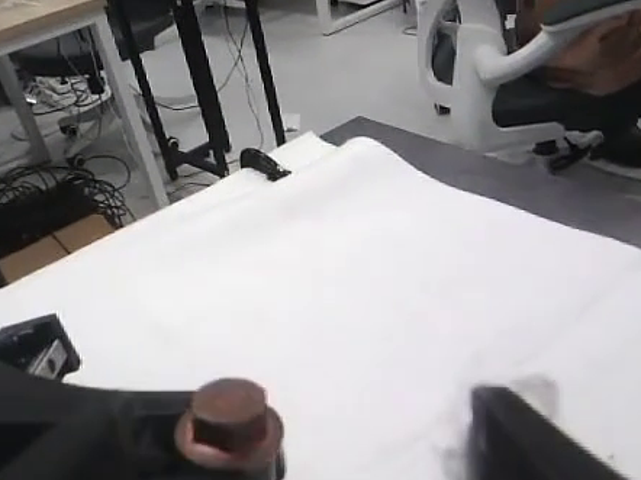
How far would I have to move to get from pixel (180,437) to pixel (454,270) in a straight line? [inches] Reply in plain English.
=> Between pixel (180,437) and pixel (454,270), the distance is 17.1 in.
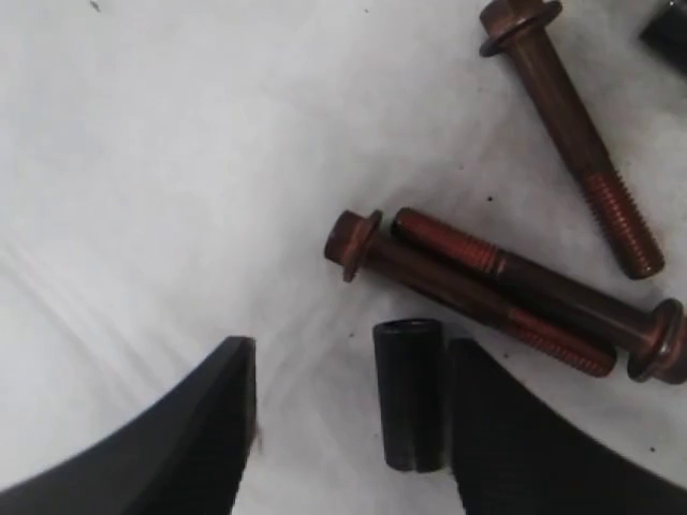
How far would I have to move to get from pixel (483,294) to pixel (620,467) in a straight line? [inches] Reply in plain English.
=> Between pixel (483,294) and pixel (620,467), the distance is 2.5 in.
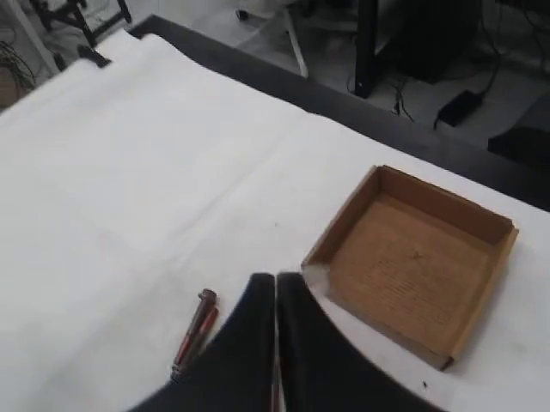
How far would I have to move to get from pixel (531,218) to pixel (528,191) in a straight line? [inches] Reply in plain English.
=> Between pixel (531,218) and pixel (528,191), the distance is 1.5 in.
